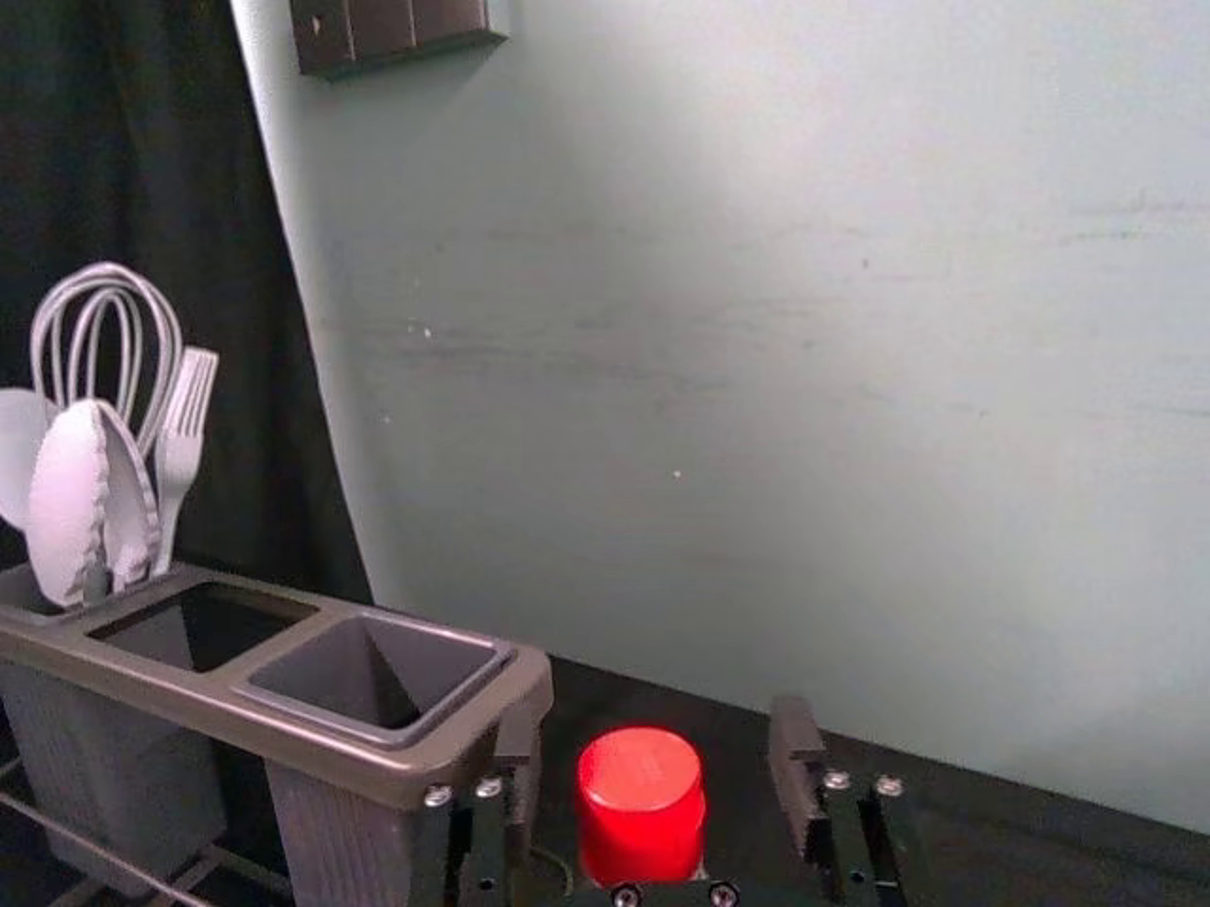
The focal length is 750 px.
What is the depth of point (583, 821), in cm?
17.4
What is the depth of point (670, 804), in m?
0.165
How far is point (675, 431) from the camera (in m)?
0.757
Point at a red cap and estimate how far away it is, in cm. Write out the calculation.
Pixel: (639, 773)
Endpoints: (578, 808), (703, 802)
Apparent span = sqrt((703 - 578)^2 + (808 - 802)^2) = 125 px
Physical span ≈ 2.9 cm
Depth = focal length * physical span / apparent span = 750 * 2.9 / 125 = 17.4 cm
